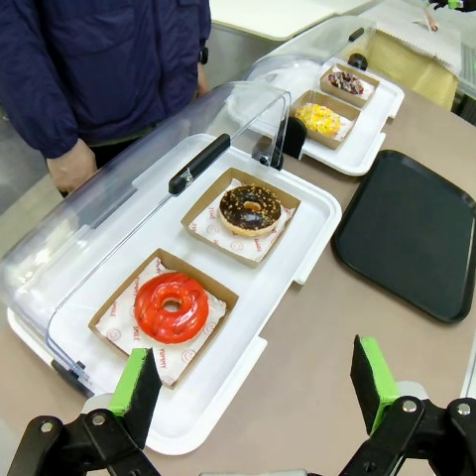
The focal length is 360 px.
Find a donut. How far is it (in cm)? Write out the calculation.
Location: (166, 326)
Edge pixels: (139, 325), (204, 292)
Size in the image = sqrt((204 - 139)^2 + (325 - 292)^2) = 73 px
Real size ≈ 8.9 cm
Depth = focal length * real size / size in the image = 360 * 8.9 / 73 = 43.9 cm
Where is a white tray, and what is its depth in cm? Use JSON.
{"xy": [188, 411], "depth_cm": 38.1}
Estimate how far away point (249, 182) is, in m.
0.577
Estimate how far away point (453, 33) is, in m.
1.661
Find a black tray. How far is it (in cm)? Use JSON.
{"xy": [409, 230], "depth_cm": 58.5}
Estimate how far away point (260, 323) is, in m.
0.447
